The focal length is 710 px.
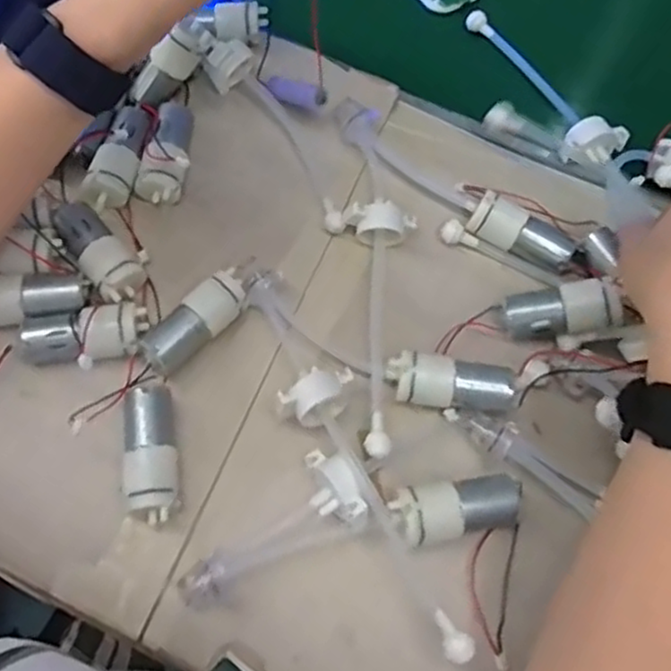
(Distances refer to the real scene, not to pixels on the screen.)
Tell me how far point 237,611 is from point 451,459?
0.13m

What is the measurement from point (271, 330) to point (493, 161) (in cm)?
17.8

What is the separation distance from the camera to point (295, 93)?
428mm

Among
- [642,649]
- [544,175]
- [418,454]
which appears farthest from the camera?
[544,175]

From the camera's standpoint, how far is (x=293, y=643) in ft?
1.13

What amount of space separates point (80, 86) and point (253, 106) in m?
0.16

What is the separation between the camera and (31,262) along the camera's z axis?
36.8 cm

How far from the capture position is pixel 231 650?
34.0cm

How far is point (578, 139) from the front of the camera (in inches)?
17.12

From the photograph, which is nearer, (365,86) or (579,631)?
(579,631)

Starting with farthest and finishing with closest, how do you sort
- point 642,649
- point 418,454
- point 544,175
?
point 544,175 > point 418,454 > point 642,649

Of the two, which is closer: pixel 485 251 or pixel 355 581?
pixel 355 581

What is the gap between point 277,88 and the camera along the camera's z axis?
0.43 meters

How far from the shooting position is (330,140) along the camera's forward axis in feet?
1.41

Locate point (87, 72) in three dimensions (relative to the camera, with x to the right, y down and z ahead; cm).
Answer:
(-10.7, -11.4, 28.6)

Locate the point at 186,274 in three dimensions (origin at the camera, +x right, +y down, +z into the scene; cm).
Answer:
(-8.5, -3.6, 39.7)

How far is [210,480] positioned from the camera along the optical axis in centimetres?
36.7

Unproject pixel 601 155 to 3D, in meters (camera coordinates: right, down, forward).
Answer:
(0.164, -0.113, 0.436)

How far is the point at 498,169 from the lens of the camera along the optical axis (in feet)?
1.44

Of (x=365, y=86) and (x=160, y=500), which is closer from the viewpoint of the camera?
(x=160, y=500)

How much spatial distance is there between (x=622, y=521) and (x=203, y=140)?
302 mm

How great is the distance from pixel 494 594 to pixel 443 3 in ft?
1.25

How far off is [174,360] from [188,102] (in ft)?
0.57
